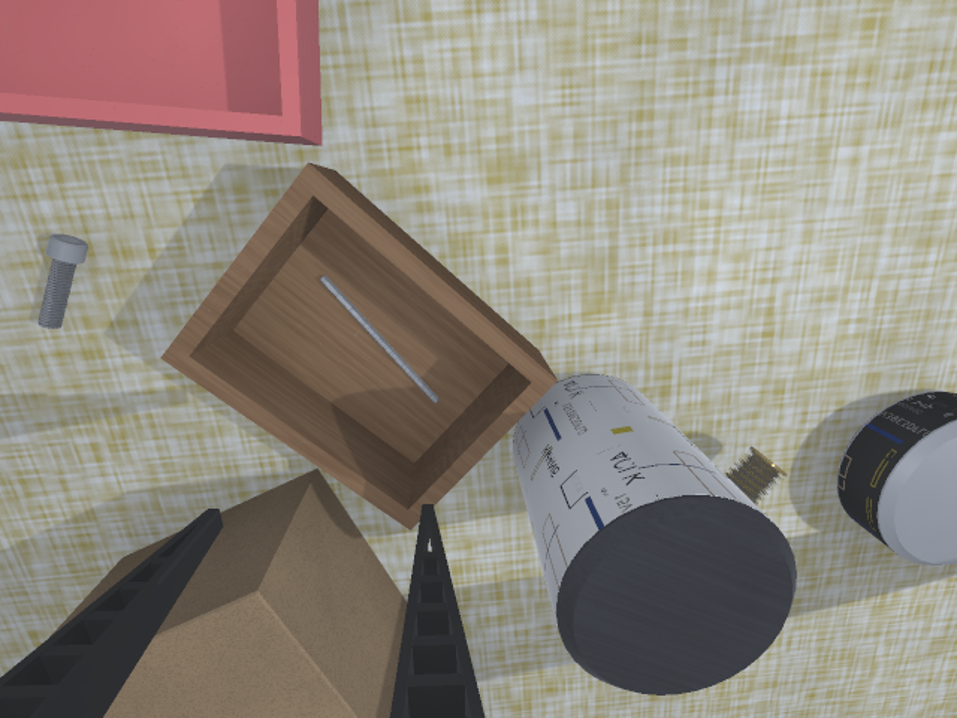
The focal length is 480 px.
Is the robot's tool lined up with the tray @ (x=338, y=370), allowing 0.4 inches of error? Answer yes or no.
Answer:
No.
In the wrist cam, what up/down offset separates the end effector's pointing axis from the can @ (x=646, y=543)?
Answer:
0.4 inches down.
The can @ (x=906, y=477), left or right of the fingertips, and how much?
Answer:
9.6 inches right.
